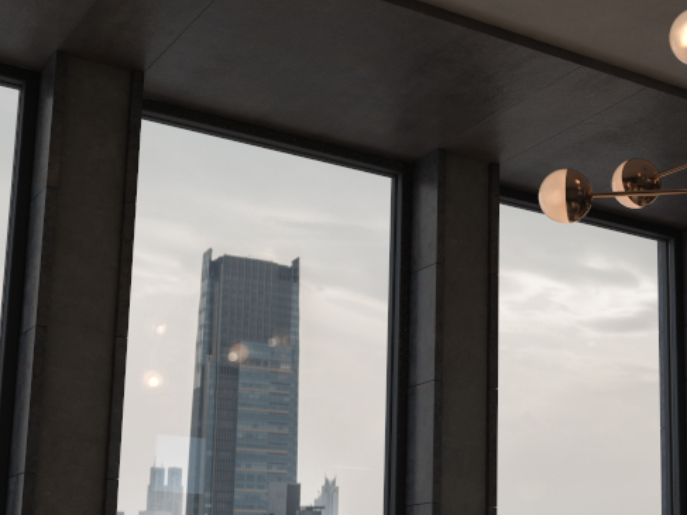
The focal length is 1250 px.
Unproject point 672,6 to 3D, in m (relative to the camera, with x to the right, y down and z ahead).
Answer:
(1.31, -1.00, 4.99)

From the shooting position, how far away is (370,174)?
654cm

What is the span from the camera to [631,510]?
22.5 ft

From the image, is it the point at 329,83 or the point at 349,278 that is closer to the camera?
the point at 329,83

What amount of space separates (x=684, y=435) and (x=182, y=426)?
3072 mm

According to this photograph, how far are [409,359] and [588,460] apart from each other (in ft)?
4.21

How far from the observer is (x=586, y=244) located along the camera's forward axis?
7137mm

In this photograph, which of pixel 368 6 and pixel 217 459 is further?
pixel 217 459

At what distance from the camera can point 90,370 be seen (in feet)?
17.5

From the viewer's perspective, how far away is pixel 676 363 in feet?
23.7

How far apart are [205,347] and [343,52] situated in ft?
4.92

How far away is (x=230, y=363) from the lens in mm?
5917

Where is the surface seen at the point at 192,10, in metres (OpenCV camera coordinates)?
(-0.59, -0.97, 5.17)

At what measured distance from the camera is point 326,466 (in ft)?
19.8

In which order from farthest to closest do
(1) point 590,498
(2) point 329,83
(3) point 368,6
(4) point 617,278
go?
(4) point 617,278, (1) point 590,498, (2) point 329,83, (3) point 368,6

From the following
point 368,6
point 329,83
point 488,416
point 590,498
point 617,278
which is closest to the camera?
point 368,6

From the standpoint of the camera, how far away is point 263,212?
6195 millimetres

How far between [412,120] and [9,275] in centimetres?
199

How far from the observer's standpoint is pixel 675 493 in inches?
276

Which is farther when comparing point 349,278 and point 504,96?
point 349,278

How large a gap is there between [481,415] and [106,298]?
6.40 ft

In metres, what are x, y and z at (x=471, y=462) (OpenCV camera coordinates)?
(0.63, 1.01, 6.10)

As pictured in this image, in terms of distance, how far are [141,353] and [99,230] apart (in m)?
0.60
